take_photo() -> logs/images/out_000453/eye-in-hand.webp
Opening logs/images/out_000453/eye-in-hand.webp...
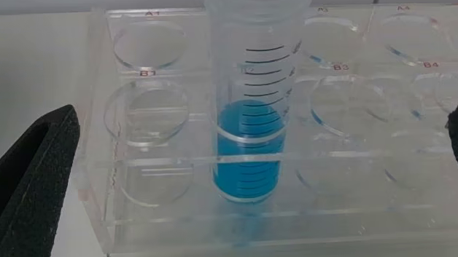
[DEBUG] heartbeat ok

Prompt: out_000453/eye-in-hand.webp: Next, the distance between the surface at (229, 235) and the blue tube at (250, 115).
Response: about 8.9 cm

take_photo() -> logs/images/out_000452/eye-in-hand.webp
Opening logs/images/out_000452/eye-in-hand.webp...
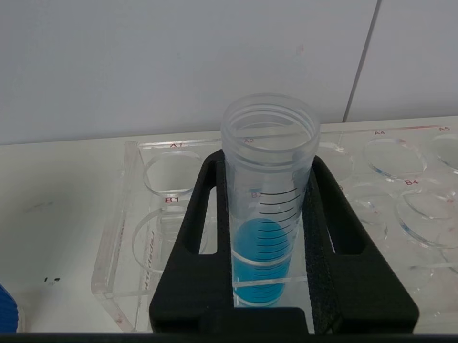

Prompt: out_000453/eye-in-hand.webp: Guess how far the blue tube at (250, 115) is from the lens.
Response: about 16.0 cm

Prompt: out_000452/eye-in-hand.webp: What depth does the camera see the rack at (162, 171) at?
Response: about 25.8 cm

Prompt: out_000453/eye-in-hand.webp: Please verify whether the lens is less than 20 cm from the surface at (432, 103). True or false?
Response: false

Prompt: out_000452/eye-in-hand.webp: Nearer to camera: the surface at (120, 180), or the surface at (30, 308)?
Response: the surface at (30, 308)

